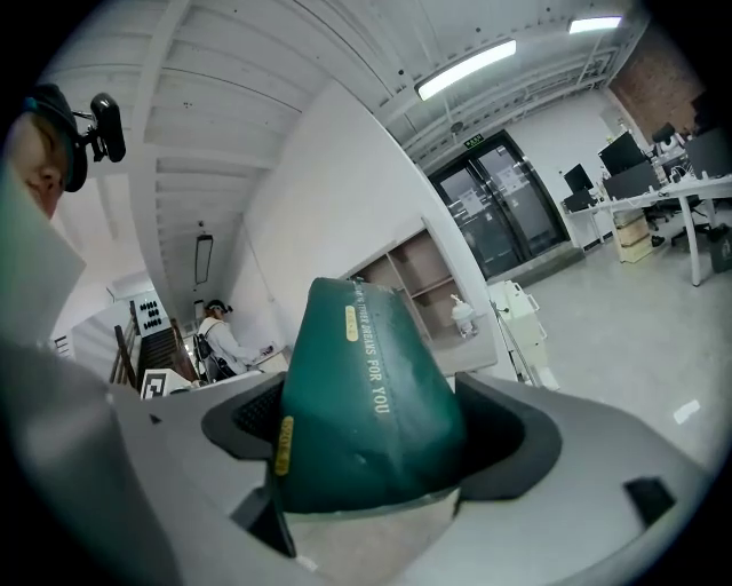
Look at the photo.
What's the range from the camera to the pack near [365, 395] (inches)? Around 2.8 in.
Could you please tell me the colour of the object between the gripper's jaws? Dark green
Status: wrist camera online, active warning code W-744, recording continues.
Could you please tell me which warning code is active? The active warning code is W-744.
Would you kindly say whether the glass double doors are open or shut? The glass double doors are shut.
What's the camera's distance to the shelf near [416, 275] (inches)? Around 38.8 in.
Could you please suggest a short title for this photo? Gripper view of an office
